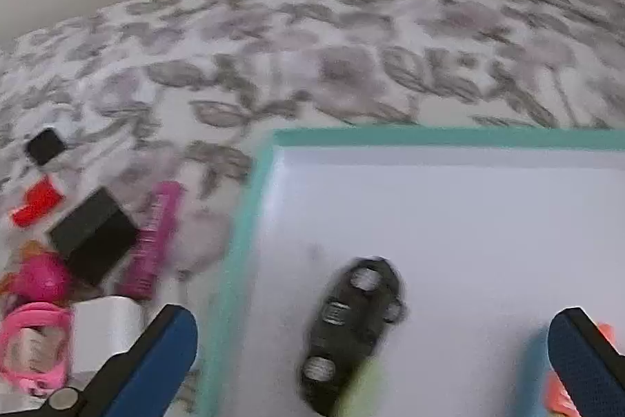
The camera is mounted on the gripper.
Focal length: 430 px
To grasp the black toy car, the gripper must open about 3.0cm.
In this image, the depth of the black toy car is roughly 17.7cm.
